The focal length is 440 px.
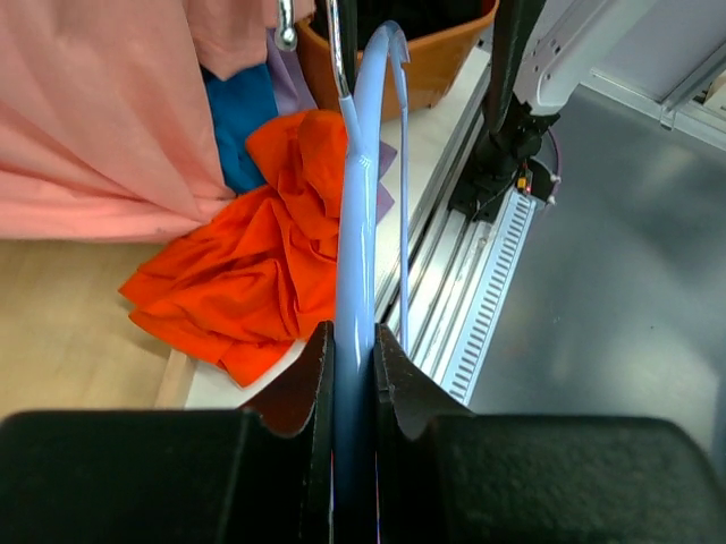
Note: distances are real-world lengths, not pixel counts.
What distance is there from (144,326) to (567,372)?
1.635 feet

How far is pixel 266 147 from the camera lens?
1.555ft

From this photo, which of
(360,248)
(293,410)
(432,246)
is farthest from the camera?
(432,246)

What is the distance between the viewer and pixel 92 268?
0.51m

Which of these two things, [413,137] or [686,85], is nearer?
[413,137]

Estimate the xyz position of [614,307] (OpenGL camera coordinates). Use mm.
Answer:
(346, -44, -609)

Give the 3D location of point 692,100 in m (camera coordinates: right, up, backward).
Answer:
(0.590, 0.317, -0.787)

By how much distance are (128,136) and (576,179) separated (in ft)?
2.02

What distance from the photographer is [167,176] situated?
15.91 inches

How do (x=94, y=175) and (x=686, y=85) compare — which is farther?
(x=686, y=85)

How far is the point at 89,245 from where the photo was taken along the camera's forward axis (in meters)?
0.52

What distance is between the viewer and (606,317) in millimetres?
601

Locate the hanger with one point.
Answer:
(354, 261)

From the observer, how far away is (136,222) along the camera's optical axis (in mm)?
425

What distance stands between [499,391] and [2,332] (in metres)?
0.56

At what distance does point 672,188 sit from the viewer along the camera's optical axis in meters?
0.71

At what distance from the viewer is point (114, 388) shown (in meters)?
0.47

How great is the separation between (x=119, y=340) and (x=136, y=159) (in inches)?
8.56
